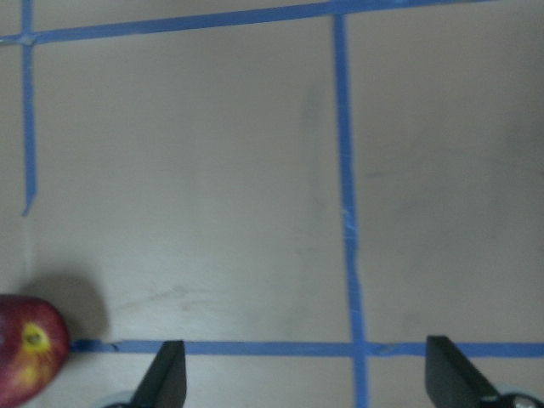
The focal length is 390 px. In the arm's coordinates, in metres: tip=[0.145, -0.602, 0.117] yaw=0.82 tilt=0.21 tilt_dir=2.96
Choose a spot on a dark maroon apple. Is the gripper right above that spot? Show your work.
Dark maroon apple: at (35, 340)
Where the gripper would land: (312, 299)
Gap right in the image ≈ -0.192 m
Gap up in the image ≈ -0.023 m
Image right, in the arm's axes = (cos(yaw), sin(yaw)) = (cos(0.82), sin(0.82)) = (0.682, 0.731)
Image up, in the arm's axes = (-sin(yaw), cos(yaw)) = (-0.731, 0.682)
Move = gap right × image right + gap up × image up = -0.192 × (0.682, 0.731) + (-0.023) × (-0.731, 0.682) = (-0.114, -0.156) m
New position = tip + move = (0.145, -0.602) + (-0.114, -0.156) = (0.031, -0.758) m
Distance to move = √((-0.114)² + (-0.156)²) = 0.193 m
Lined up (within 0.02 m)? 0.193 ≥ 0.02, so no
